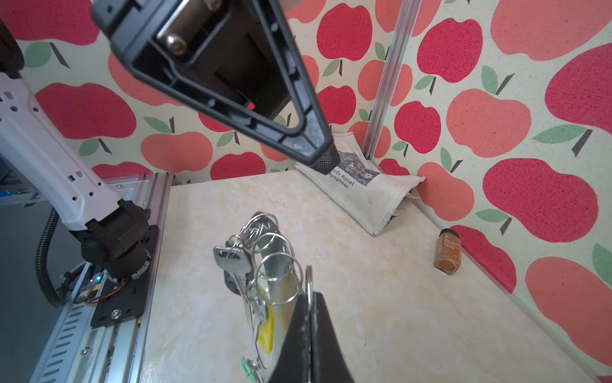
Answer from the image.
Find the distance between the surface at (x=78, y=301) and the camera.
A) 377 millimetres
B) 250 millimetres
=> A
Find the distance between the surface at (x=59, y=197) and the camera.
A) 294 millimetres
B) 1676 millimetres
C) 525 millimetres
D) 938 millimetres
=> A
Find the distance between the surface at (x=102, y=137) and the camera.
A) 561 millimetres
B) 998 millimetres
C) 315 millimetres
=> A
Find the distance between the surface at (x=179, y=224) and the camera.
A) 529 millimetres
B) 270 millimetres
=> A
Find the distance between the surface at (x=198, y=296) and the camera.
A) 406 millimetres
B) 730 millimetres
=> A
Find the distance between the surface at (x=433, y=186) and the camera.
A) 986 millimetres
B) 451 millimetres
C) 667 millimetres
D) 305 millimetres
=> C
